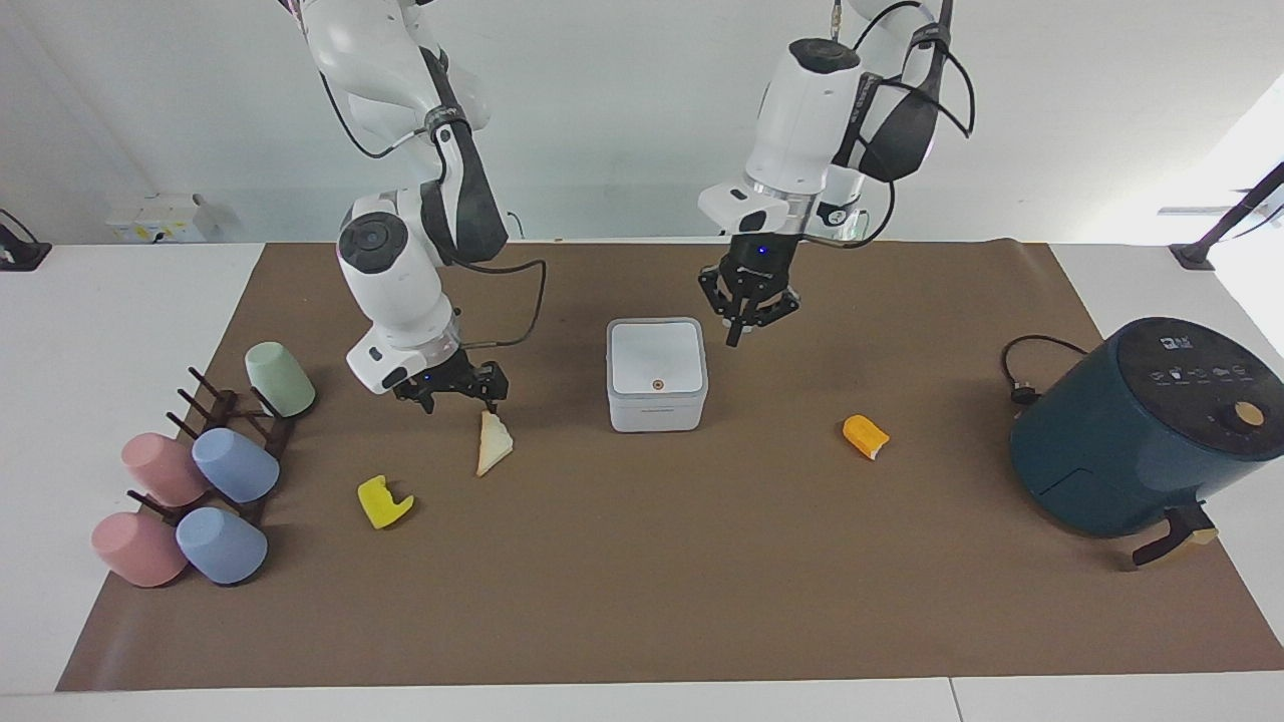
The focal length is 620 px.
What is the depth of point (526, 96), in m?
1.657
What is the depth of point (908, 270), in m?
1.209
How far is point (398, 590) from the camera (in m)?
0.842
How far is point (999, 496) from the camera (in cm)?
94.3
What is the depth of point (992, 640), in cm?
82.0
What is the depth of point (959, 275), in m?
1.208
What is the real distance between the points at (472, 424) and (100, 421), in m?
0.588
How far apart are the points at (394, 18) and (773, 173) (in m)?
0.467
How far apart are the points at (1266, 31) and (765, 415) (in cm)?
180.8
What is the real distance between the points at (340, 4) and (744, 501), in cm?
81.1
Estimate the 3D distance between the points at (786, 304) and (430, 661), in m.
0.637
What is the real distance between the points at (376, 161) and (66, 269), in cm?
81.6
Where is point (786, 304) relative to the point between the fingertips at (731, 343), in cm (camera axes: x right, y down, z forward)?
5.6, -4.5, -6.7
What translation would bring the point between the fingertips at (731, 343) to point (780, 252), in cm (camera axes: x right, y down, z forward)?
3.6, -9.7, -12.3
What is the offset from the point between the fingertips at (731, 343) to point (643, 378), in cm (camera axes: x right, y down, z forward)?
-11.5, 4.9, 10.7
